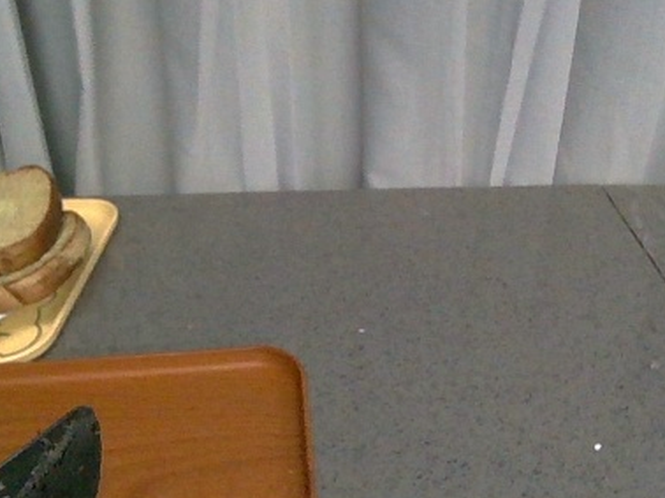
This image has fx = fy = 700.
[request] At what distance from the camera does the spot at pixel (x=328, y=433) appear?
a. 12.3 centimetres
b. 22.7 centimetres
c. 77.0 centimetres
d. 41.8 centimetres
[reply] d.
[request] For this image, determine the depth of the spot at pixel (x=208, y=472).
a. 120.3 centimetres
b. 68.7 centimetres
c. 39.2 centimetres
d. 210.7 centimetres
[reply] c.
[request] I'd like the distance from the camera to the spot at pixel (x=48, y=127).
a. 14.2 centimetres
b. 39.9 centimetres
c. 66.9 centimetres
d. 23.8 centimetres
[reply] c.
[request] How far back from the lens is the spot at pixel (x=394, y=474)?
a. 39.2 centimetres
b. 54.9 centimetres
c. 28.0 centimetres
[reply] a.
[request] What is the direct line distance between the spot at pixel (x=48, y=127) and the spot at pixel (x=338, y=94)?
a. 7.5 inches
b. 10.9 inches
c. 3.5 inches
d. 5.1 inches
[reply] b.
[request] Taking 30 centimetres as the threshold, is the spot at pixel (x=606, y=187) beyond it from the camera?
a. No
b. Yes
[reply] b.
